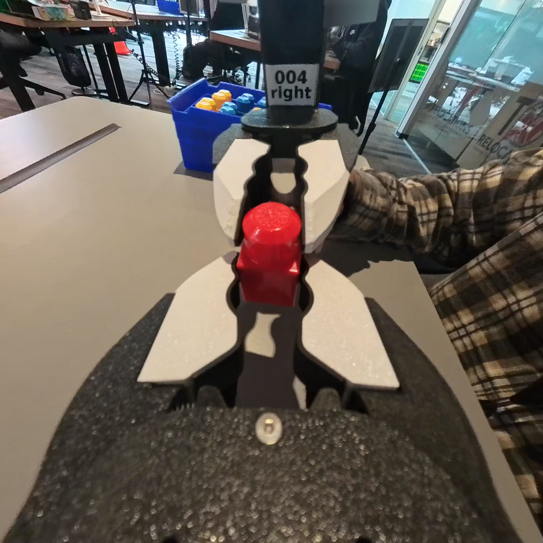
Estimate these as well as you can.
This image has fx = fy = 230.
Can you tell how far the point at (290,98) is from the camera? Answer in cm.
Depth: 18.2 centimetres.

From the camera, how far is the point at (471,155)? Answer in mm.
About 2492 millimetres.

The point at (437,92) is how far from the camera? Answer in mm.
3151 millimetres from the camera.

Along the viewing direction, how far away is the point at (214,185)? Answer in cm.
12.6 centimetres from the camera.

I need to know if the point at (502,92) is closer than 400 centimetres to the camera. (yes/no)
Yes

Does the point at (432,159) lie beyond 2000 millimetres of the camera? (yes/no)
Yes

